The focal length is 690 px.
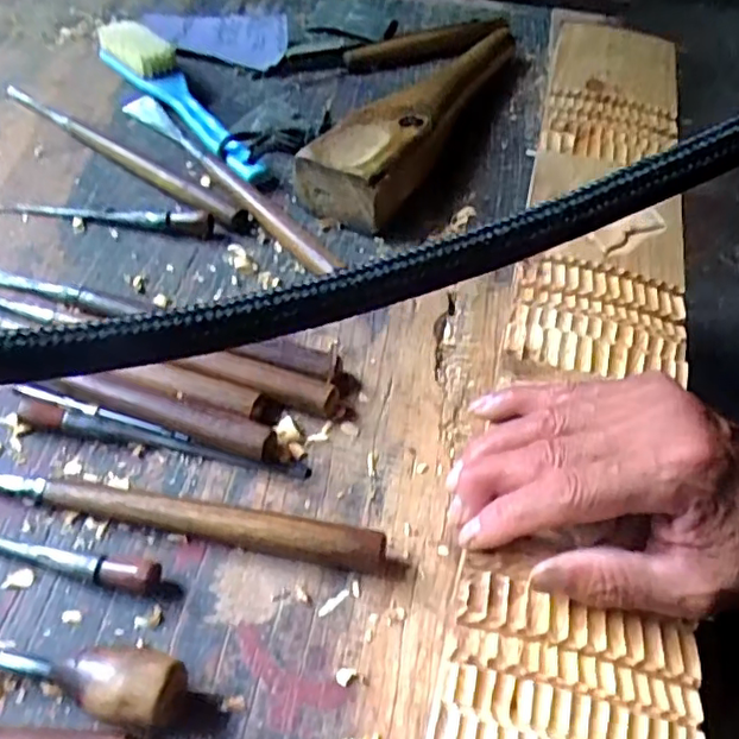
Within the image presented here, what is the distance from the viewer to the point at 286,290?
1.410 ft

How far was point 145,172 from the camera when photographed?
487 millimetres

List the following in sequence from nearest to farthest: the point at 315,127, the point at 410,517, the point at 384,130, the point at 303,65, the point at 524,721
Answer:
the point at 524,721 < the point at 410,517 < the point at 384,130 < the point at 315,127 < the point at 303,65

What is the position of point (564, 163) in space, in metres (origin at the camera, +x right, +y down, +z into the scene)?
(0.137, -0.144, 0.479)

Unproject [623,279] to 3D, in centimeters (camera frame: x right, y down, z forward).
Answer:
(15.2, -5.4, 41.1)

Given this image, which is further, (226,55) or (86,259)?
(226,55)

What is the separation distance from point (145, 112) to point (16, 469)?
0.322 m

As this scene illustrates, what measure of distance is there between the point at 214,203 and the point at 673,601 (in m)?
0.359

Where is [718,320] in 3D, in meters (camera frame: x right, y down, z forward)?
(0.555, -0.078, 1.090)

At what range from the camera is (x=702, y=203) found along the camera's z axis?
119.1 centimetres

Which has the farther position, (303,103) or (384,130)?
(303,103)

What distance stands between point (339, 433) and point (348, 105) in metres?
0.336

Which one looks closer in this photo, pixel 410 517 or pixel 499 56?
pixel 410 517

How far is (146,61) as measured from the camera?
0.534 metres

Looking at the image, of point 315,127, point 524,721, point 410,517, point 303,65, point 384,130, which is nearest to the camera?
point 524,721

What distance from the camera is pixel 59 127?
1.715ft

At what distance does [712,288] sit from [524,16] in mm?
653

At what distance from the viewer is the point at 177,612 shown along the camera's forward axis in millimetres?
304

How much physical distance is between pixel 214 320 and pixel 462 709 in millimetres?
258

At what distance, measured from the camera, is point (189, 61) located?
0.596m

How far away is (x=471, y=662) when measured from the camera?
0.267 m

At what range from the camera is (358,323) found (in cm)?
40.8

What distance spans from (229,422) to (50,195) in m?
0.249
